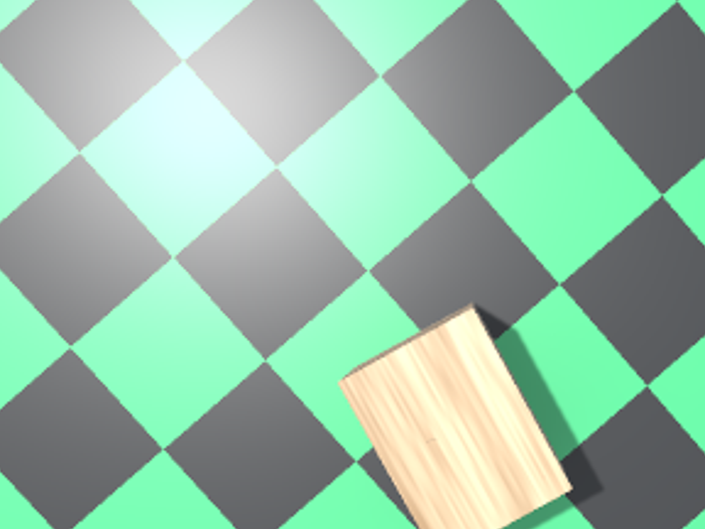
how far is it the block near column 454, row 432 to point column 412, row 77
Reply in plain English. The Euclidean distance from the block near column 454, row 432 to point column 412, row 77 measures 0.083 m.
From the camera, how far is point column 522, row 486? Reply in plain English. The camera sees point column 522, row 486 at a depth of 0.203 m.
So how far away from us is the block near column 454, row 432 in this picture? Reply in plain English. The distance between the lens and the block near column 454, row 432 is 0.205 m.
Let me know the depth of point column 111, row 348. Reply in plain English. The z-distance from the camera to point column 111, row 348 is 0.247 m.
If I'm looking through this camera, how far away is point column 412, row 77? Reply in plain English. Seen from the camera, point column 412, row 77 lies at a depth of 0.239 m.
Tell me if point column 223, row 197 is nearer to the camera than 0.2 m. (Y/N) N
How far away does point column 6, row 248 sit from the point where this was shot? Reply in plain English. The range from the camera to point column 6, row 248 is 0.250 m.
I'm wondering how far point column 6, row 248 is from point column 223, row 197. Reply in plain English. Point column 6, row 248 lies at a distance from point column 223, row 197 of about 0.050 m.
